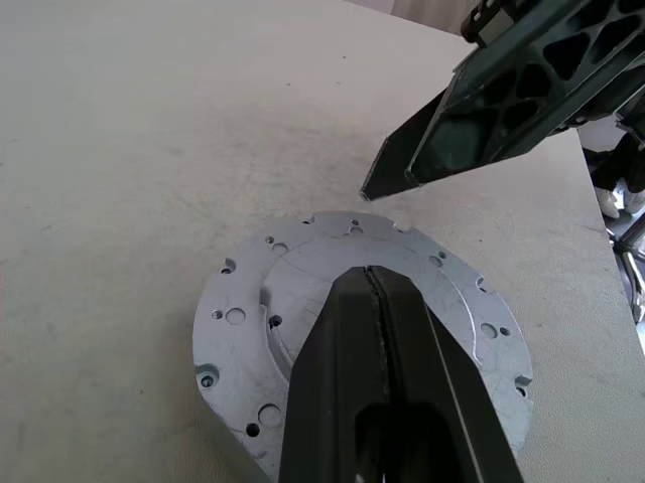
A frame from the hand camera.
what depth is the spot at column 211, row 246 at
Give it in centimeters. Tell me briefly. That's 16.1 centimeters.
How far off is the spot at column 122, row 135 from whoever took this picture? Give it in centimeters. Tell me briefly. The depth is 20.2 centimeters.
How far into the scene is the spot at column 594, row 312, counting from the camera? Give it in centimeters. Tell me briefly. Estimated at 17.8 centimeters.
